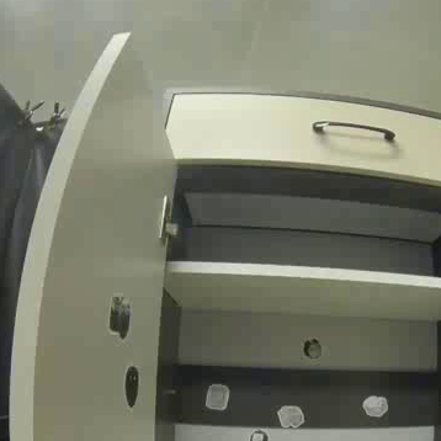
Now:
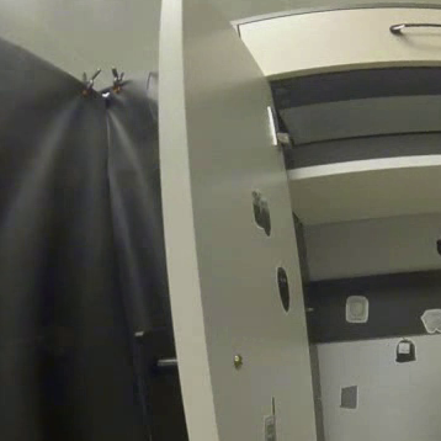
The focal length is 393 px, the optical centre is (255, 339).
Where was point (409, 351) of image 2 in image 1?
out of view
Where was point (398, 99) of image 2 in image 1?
[300, 200]
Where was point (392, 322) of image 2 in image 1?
[249, 413]
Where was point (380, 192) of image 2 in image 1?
[254, 291]
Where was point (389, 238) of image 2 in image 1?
[260, 331]
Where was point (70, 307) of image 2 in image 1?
out of view
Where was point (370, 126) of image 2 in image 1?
[268, 220]
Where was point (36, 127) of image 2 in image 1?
out of view
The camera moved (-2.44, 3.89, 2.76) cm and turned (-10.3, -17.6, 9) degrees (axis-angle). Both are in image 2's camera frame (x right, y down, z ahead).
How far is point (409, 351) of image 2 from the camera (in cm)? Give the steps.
In image 1: out of view, so can't triangulate
Depth ~ 63.6 cm
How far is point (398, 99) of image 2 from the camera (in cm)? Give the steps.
In image 1: (300, 200)
Lens distortion: too large to triangulate
Depth ~ 43.9 cm
